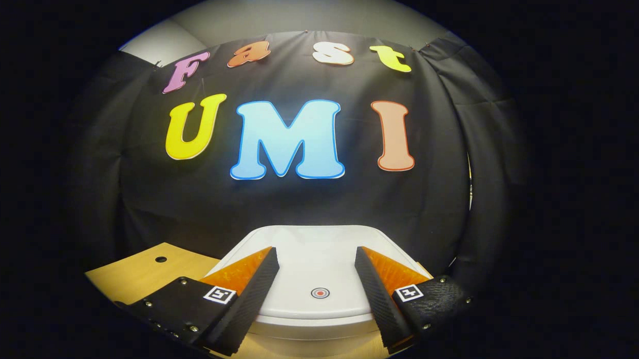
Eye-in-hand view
**Question:** How much distance separates the camera from the spot at pixel x=242, y=175? (in millimetres)
**Answer:** 473 millimeters

**Question:** Length of the straight line joining the spot at pixel x=303, y=79 and the spot at pixel x=196, y=213? (in millimetres)
**Answer:** 680 millimeters

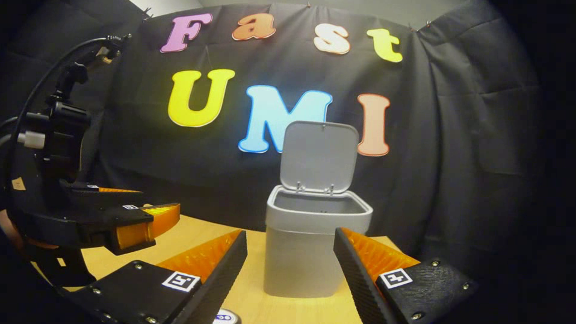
**Question:** How much distance separates the camera from the spot at pixel x=399, y=75? (in millimetres)
**Answer:** 754 millimeters

**Question:** Length of the straight line joining the spot at pixel x=174, y=198 and the spot at pixel x=181, y=52? (in millimetres)
**Answer:** 790 millimeters

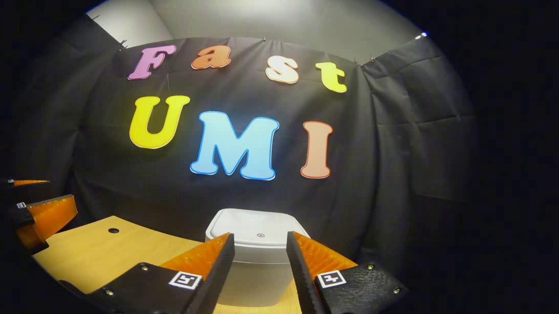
**Question:** How much distance separates the camera from the spot at pixel x=377, y=160? (in millimetres)
**Answer:** 745 millimeters

**Question:** Length of the straight line joining the spot at pixel x=370, y=119 and the spot at pixel x=296, y=212? (in millimetres)
**Answer:** 649 millimeters

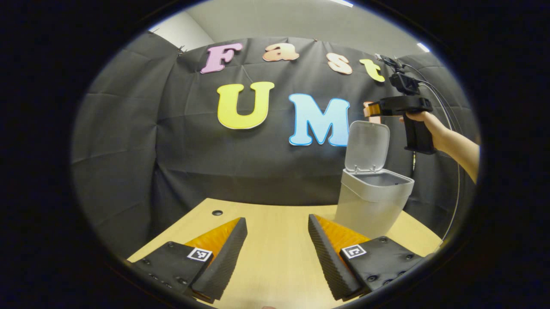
**Question:** How much distance separates the camera from the spot at pixel x=376, y=199? (in millimetres)
**Answer:** 285 millimeters

**Question:** Length of the straight line joining the spot at pixel x=235, y=175 and the spot at pixel x=231, y=150? (in millimetres)
**Answer:** 164 millimeters

